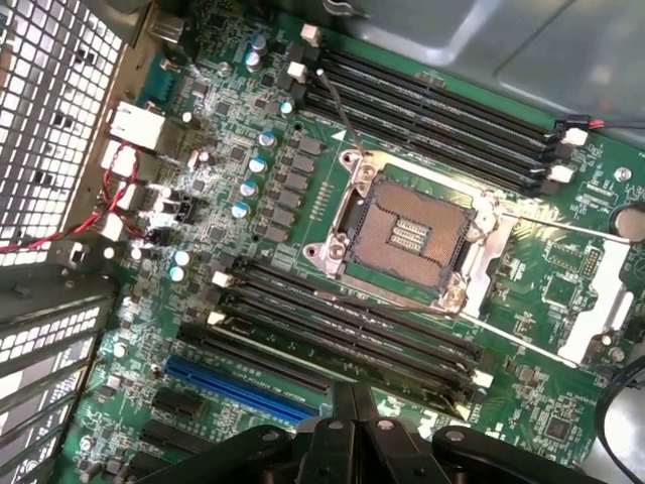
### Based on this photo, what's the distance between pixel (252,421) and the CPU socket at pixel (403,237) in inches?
5.4 inches

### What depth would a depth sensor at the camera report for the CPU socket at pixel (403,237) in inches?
8.8 inches

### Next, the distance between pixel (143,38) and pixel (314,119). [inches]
3.7 inches

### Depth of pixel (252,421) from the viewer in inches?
9.0 inches

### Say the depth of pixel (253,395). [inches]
8.6 inches

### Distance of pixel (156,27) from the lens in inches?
7.7 inches

